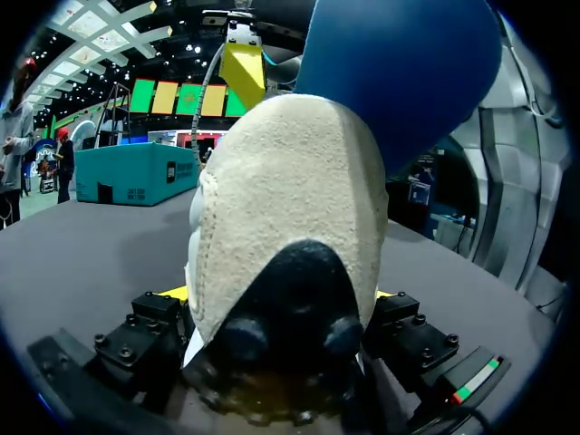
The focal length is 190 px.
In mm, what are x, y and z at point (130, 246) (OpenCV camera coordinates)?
(-185, 36, 175)

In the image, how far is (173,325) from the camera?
59 millimetres

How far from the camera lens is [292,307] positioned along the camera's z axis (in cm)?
4.7

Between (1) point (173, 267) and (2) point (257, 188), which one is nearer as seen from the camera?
(2) point (257, 188)

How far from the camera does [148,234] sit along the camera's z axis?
22.0 cm

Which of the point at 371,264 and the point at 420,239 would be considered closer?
the point at 371,264

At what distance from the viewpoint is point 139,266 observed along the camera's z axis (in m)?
0.14

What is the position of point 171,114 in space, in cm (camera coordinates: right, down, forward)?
(-301.6, -275.9, 398.8)

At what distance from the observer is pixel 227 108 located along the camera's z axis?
13.705 feet

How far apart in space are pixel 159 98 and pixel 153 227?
5718 millimetres

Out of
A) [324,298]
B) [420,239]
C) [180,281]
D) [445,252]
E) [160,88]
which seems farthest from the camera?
[160,88]

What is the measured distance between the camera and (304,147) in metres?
0.06

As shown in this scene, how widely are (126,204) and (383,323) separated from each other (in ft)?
1.61

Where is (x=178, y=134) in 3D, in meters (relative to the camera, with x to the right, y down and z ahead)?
(-2.815, -2.197, 4.221)

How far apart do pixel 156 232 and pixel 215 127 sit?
4.85 meters

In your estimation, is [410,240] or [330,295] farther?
[410,240]

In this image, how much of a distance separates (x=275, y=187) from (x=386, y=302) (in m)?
0.07

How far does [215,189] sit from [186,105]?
18.450 ft

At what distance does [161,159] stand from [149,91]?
18.629 feet

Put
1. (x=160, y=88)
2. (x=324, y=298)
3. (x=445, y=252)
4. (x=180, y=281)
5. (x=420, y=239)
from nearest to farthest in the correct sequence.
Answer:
1. (x=324, y=298)
2. (x=180, y=281)
3. (x=445, y=252)
4. (x=420, y=239)
5. (x=160, y=88)

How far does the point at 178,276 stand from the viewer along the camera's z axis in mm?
148

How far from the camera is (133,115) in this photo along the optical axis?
354.9cm

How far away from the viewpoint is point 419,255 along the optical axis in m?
0.25
